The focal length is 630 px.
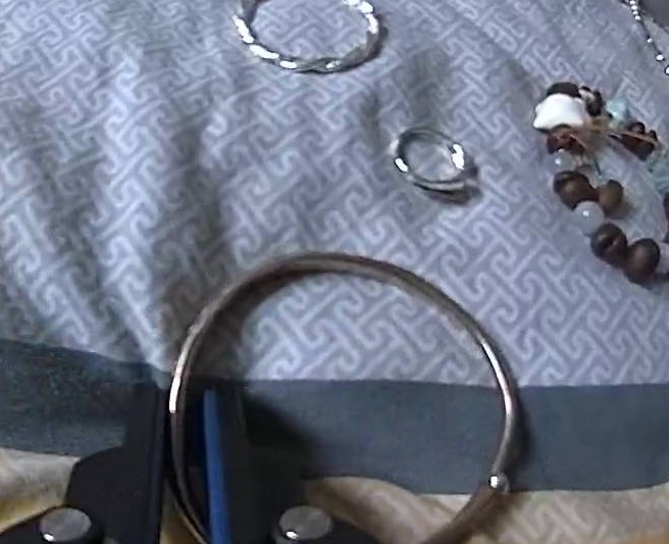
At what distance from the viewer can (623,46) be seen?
0.21 m

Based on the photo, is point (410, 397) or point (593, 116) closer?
point (410, 397)

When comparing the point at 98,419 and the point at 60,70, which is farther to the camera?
the point at 60,70

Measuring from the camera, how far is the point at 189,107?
137 millimetres

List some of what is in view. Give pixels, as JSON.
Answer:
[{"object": "plain bangle", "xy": [347, 369]}]

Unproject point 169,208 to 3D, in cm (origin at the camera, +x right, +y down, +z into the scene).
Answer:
(-3.3, -1.3, 12.1)

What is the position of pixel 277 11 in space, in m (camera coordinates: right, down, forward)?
(-0.014, -0.072, 0.164)

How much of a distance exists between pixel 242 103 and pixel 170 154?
2.4cm

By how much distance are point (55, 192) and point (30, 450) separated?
53mm

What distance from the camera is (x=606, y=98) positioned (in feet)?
0.62

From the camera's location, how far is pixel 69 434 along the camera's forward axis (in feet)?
0.31

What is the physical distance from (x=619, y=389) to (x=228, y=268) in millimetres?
90

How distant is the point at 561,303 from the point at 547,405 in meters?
0.03

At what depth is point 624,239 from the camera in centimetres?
14.5

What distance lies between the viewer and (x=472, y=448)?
0.373 feet

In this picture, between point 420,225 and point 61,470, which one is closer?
point 61,470

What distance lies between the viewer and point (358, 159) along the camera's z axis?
142 mm

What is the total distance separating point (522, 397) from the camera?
12.2cm
